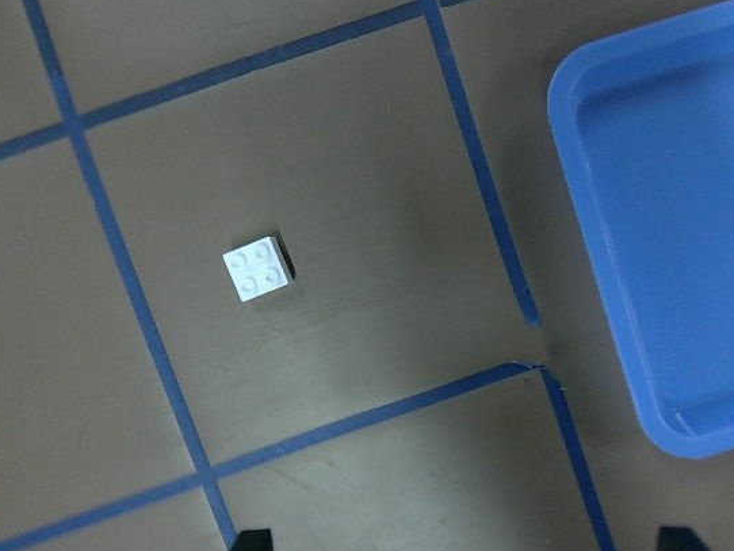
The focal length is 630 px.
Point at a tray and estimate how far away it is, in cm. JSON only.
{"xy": [687, 439], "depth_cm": 39.0}
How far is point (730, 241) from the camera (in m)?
0.415
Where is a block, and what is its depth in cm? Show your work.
Pixel: (259, 271)
Endpoints: (232, 279), (287, 256)
Size in the image = √((287 - 232)² + (279 - 256)²) = 60 px
Physical size ≈ 3.7 cm
Distance = focal length · physical size / size in the image = 630 · 3.7 / 60 = 38.9 cm
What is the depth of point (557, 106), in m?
0.372
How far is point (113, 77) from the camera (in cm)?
39.8
